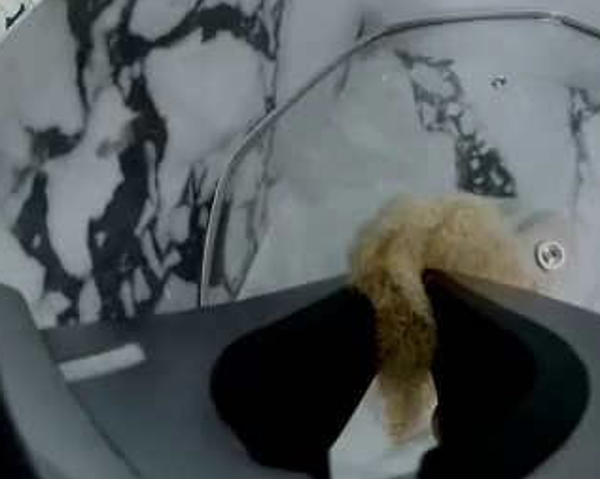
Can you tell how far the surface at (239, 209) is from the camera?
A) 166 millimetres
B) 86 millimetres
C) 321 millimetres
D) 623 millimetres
A
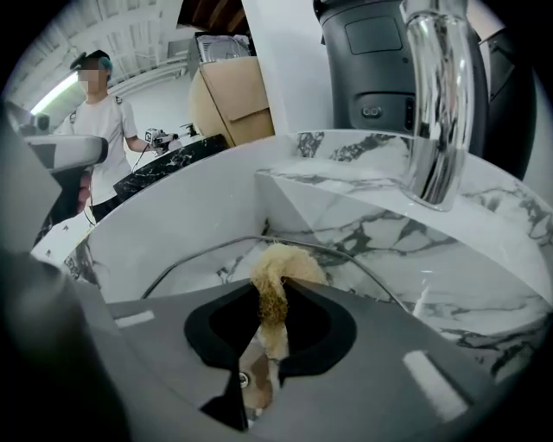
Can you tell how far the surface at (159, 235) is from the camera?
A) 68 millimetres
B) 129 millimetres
B
